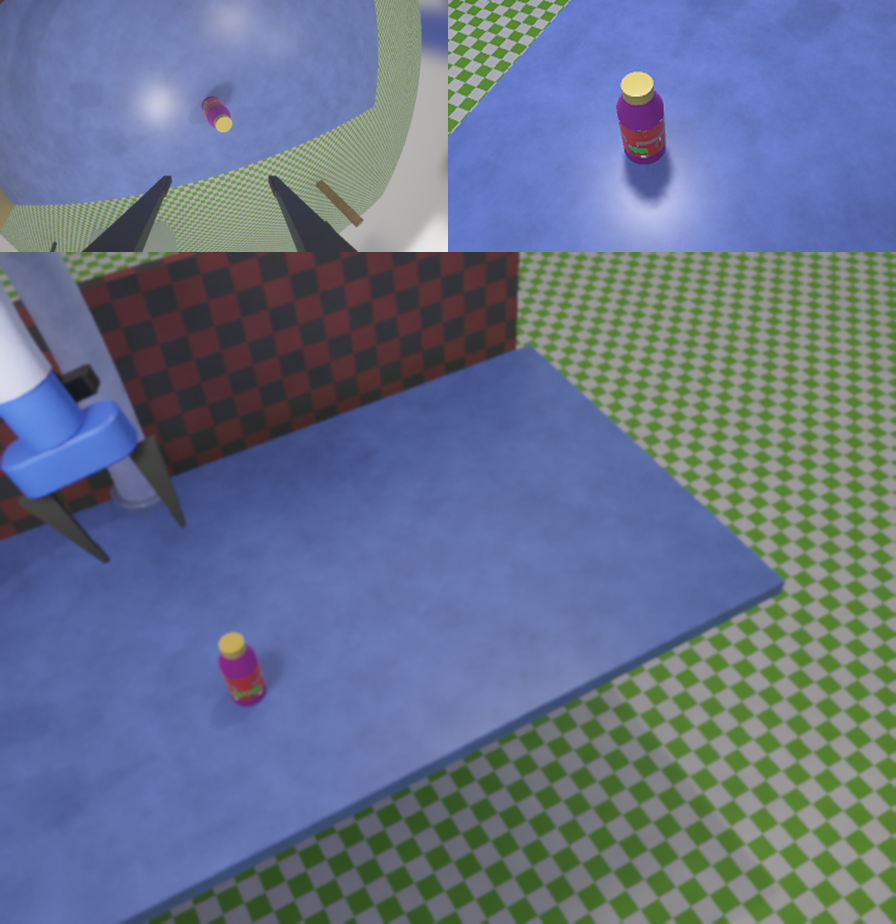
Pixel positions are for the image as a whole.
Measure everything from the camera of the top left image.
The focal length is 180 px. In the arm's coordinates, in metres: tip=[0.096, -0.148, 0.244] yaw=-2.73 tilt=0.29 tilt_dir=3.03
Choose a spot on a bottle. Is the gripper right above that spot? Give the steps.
Bottle: pixel (217, 114)
Spot straight below the gripper: (188, 96)
Error right in the image ≈ 0.043 m
Error up in the image ≈ -0.014 m
Image right, in the arm's axes = (cos(yaw), sin(yaw)) = (cos(-2.73), sin(-2.73)) = (-0.916, -0.400)
Image up, in the arm's axes = (-sin(yaw), cos(yaw)) = (0.400, -0.916)
Move = error right * image right + error up * image up = 0.043 * (-0.916, -0.400) + (-0.014) * (0.400, -0.916) = (-0.045, -0.004) m
Goal = tip + move = (0.096, -0.148) + (-0.045, -0.004) = (0.051, -0.152) m
Distance to move = sqrt((-0.045)^2 + (-0.004)^2) = 0.045 m
Lined up (within 0.02 m)? 0.045 >= 0.02, so no
